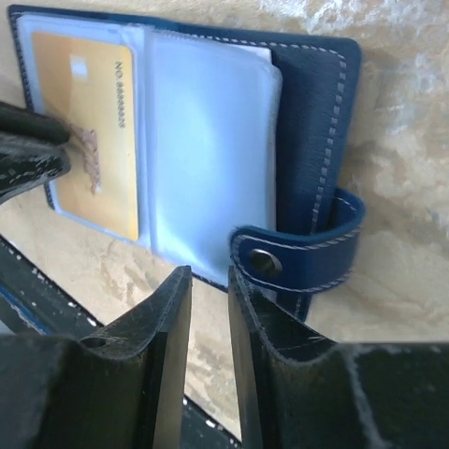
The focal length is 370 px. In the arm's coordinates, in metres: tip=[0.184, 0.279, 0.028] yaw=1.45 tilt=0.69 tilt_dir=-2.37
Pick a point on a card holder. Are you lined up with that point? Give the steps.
Card holder: at (298, 259)
Going straight down, the gripper lands at: (213, 269)
Gap right in the picture ≈ 0.042 m
Gap up in the picture ≈ 0.028 m
Picture right, in the arm's axes = (cos(yaw), sin(yaw)) = (cos(1.45), sin(1.45)) = (0.121, 0.993)
Picture up, in the arm's axes = (-sin(yaw), cos(yaw)) = (-0.993, 0.121)
Move = gap right × picture right + gap up × picture up = 0.042 × (0.121, 0.993) + 0.028 × (-0.993, 0.121) = (-0.023, 0.045) m
Goal = tip + move = (0.184, 0.279) + (-0.023, 0.045) = (0.161, 0.324) m
Length of the move = √((-0.023)² + 0.045²) = 0.051 m
Lined up (within 0.02 m)? 0.051 ≥ 0.02, so no
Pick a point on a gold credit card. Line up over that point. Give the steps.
Gold credit card: at (84, 75)
Going straight down, the gripper lands at: (213, 269)
Gap right in the picture ≈ -0.060 m
Gap up in the picture ≈ 0.073 m
Picture right, in the arm's axes = (cos(yaw), sin(yaw)) = (cos(1.45), sin(1.45)) = (0.121, 0.993)
Picture up, in the arm's axes = (-sin(yaw), cos(yaw)) = (-0.993, 0.121)
Move = gap right × picture right + gap up × picture up = -0.060 × (0.121, 0.993) + 0.073 × (-0.993, 0.121) = (-0.080, -0.051) m
Goal = tip + move = (0.184, 0.279) + (-0.080, -0.051) = (0.104, 0.228) m
Length of the move = √((-0.080)² + (-0.051)²) = 0.095 m
Already lined up (within 0.02 m)? 0.095 ≥ 0.02, so no
